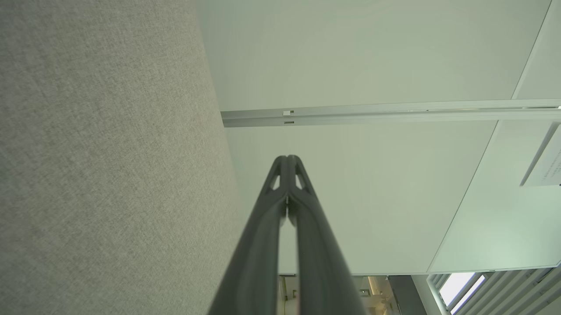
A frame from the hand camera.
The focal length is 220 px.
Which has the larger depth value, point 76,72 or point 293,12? Point 293,12.
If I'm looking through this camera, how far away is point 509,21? 56 cm.
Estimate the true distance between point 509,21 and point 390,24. 34 cm.
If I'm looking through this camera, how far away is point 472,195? 87 cm.
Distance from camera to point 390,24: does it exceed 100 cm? No.
